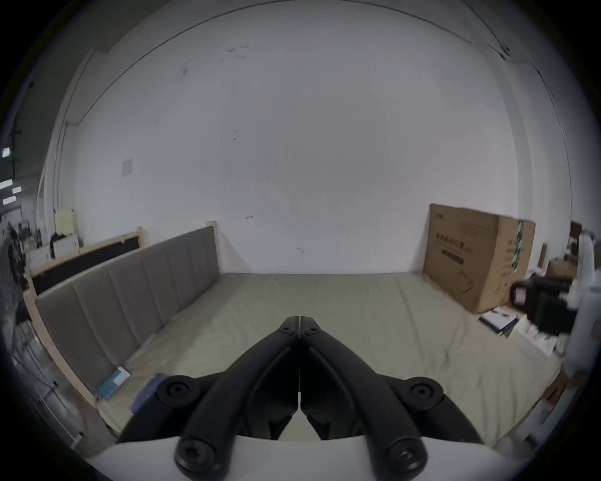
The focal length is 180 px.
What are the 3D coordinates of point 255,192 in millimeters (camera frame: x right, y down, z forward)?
(-295, -319, 1105)

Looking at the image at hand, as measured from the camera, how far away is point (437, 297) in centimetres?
76.4

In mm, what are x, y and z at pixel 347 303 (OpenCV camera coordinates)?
(228, 307, 820)

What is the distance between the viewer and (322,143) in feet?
3.268

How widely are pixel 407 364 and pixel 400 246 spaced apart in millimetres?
851

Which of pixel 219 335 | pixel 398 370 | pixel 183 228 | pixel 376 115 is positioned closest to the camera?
pixel 398 370

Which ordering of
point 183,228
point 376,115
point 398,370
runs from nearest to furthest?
point 398,370 < point 376,115 < point 183,228

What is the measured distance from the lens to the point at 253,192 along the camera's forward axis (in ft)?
3.628

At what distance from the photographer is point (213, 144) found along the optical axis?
40.92 inches

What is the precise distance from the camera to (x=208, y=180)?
1.106 m

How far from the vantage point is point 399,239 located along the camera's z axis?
110.2 cm

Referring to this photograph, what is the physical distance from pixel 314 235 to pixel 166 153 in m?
1.369

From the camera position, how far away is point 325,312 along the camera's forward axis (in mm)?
766

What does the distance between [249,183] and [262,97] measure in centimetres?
62.1

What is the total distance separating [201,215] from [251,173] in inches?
19.55

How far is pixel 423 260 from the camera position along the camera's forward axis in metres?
1.123

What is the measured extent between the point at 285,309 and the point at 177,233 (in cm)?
108.9

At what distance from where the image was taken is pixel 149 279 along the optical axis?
1.814ft

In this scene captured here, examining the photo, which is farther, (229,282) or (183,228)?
(183,228)

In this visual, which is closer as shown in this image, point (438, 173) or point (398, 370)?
point (398, 370)

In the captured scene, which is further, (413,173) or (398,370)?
(413,173)

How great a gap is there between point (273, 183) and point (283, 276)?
605 millimetres

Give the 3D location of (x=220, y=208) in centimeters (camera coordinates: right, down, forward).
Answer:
(-55.9, -22.7, 114.8)
